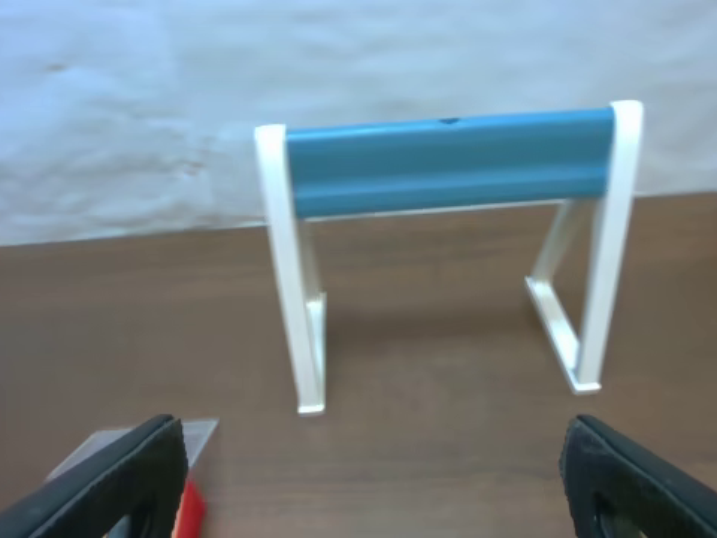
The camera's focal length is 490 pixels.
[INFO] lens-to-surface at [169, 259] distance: 71 cm.
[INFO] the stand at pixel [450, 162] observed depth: 39 cm.
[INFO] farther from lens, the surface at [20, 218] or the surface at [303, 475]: The surface at [20, 218].
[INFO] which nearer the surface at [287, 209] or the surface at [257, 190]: The surface at [287, 209].
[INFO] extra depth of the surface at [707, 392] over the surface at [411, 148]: 11 cm.
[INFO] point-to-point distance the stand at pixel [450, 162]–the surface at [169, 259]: 47 cm.
